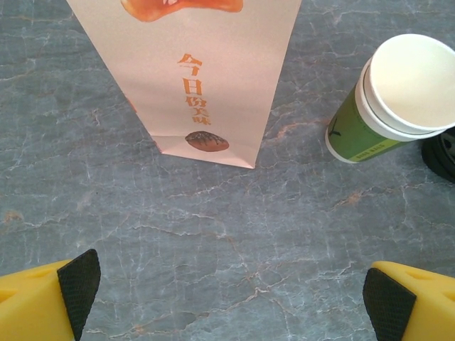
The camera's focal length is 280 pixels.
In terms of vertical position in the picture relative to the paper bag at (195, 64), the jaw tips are further down.
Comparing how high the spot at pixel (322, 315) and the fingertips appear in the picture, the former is lower.
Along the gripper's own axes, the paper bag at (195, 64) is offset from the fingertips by 20 millimeters to the left, 57 millimeters up and 109 millimeters forward.
